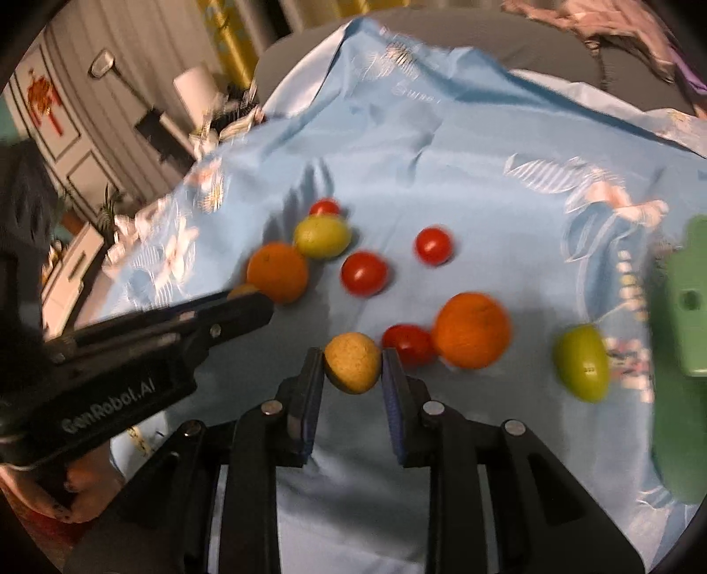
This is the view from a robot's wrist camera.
[request] Which has the lower depth value, the surface at (492,132) or the paler yellow fruit at (353,362)?
[1] the paler yellow fruit at (353,362)
[2] the surface at (492,132)
[reply] [1]
[request] What distance is the surface at (348,293) from the camera at?
[1] 54.3 cm
[2] 19.0 cm
[3] 32.2 cm
[4] 91.8 cm
[reply] [2]
[request] Estimate depth: the surface at (221,435).
[1] 12.5 cm
[2] 6.7 cm
[3] 3.6 cm
[reply] [2]
[request] Let me know the depth of the surface at (257,331).
[1] 7.3 cm
[2] 11.7 cm
[3] 4.5 cm
[4] 18.8 cm
[reply] [4]
[request] Is it the surface at (311,360) or the surface at (302,394) that's closer to the camera?
[1] the surface at (302,394)
[2] the surface at (311,360)
[reply] [1]
[request] What's the distance from my viewpoint to the surface at (364,481)?
[1] 2.7 cm
[2] 5.5 cm
[3] 11.3 cm
[reply] [3]
